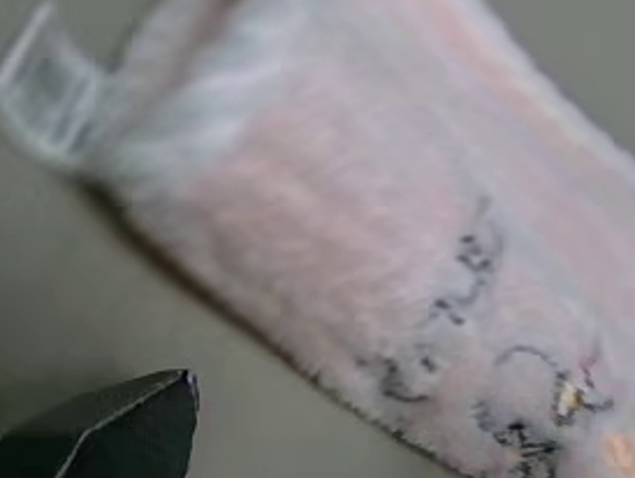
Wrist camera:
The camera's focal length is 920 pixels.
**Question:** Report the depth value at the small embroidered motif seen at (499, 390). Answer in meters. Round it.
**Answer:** Maybe 0.15 meters.

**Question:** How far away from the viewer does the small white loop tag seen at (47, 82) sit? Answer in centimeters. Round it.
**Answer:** 12 centimeters or so.

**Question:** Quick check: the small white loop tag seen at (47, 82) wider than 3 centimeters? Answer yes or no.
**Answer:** no

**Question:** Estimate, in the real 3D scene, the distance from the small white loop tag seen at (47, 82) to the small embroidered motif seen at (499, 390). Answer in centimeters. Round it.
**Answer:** They're about 8 centimeters apart.

